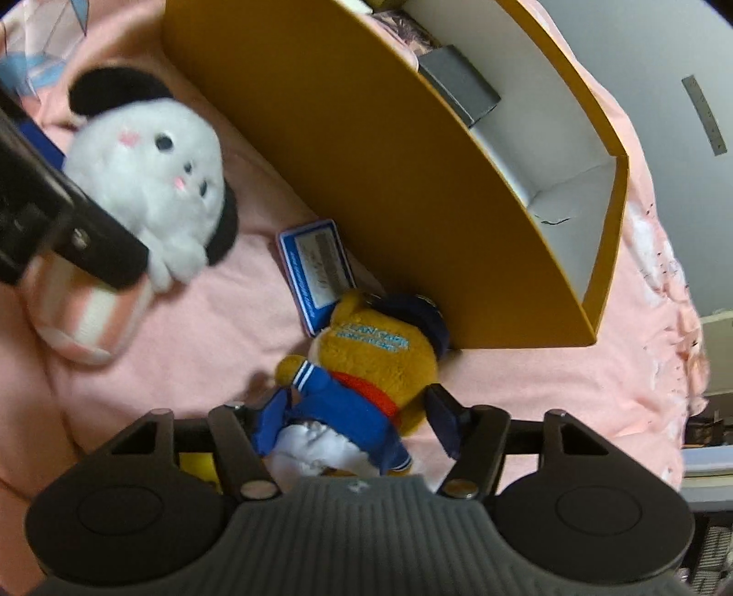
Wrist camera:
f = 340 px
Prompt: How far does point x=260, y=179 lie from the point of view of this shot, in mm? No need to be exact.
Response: 175 mm

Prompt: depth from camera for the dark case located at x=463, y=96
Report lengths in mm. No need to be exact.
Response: 229 mm

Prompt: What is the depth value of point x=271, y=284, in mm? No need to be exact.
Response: 170 mm

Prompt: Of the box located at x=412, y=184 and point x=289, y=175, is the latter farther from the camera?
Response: Yes

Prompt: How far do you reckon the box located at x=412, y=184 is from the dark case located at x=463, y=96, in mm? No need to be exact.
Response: 163 mm

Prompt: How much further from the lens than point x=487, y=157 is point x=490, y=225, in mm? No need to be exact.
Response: 21 mm

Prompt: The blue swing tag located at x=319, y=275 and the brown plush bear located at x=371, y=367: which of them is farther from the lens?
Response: The blue swing tag

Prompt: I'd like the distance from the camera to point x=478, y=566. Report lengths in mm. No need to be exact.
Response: 37 mm

